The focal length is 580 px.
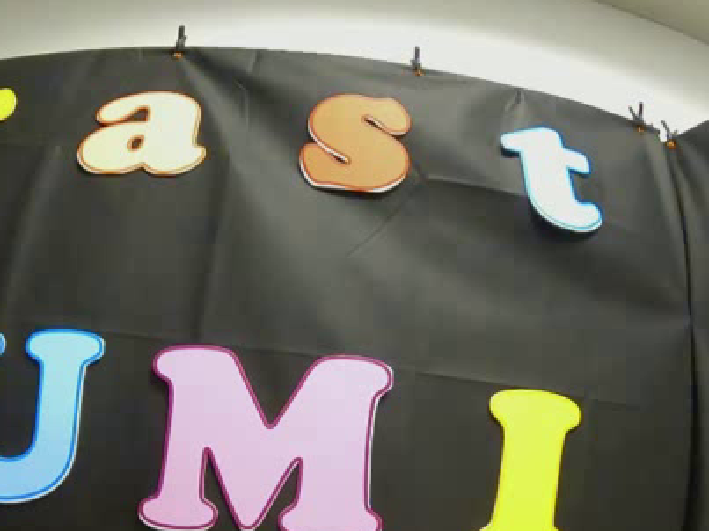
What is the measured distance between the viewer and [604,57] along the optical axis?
1529 millimetres

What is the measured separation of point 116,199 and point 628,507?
3.722 feet

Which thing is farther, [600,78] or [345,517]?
[600,78]

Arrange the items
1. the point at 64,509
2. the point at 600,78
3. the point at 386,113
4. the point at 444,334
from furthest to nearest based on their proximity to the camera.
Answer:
1. the point at 600,78
2. the point at 386,113
3. the point at 444,334
4. the point at 64,509

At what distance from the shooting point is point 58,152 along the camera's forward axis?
3.298 feet

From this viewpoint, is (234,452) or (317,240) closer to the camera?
(234,452)

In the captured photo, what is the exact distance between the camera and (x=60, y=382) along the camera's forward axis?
31.48 inches

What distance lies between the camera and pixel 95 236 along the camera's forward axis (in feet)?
3.071

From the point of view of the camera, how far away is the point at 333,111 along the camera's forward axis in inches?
45.59

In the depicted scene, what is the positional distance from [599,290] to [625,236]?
19.0cm

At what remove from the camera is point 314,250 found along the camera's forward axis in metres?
0.986

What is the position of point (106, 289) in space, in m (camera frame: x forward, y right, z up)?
(0.891, -0.414, -0.031)

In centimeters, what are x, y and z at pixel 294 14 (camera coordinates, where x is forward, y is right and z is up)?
(137.8, -12.0, 78.2)

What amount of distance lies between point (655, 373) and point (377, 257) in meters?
0.605

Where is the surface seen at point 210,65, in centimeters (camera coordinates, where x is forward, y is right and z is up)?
(118.7, -29.4, 53.4)

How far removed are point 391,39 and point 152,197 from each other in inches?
31.74

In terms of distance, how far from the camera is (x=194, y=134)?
1.081 metres

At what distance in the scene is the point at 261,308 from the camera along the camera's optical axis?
3.009ft

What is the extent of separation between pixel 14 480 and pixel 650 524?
113.0 cm

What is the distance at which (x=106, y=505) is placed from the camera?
0.721m

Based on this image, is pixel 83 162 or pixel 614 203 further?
pixel 614 203

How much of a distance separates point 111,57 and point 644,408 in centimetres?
140.3

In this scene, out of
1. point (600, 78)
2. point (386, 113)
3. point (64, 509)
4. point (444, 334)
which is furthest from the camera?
point (600, 78)
